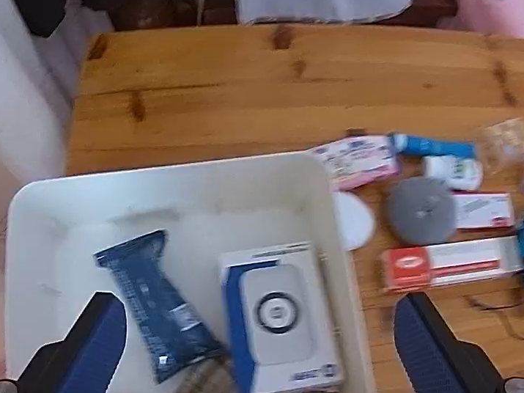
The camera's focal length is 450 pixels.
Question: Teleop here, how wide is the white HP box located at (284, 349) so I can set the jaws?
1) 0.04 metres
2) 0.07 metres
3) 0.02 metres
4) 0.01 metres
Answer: 2

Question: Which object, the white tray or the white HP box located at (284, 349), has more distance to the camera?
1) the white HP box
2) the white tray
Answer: 2

